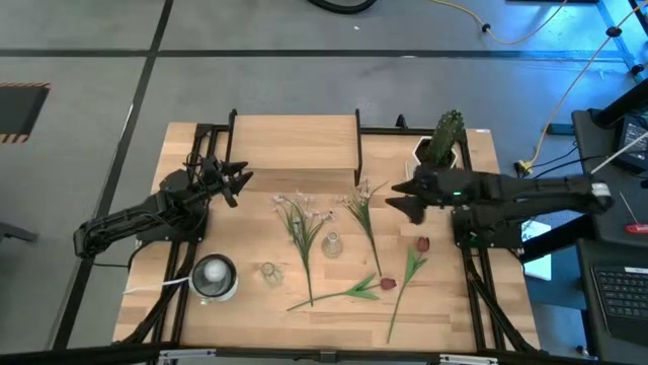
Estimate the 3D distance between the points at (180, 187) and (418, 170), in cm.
58.7
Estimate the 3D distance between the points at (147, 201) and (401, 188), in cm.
69.1
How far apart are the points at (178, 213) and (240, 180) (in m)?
0.201
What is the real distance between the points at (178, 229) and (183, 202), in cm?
13.5
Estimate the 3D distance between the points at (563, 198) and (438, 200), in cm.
30.4
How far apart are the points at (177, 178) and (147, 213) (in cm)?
14.4
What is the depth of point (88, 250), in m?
0.858
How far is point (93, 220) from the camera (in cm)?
84.5
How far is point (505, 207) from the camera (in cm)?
88.1
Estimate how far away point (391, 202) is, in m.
0.844
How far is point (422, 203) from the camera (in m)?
0.815
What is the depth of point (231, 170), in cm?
94.5
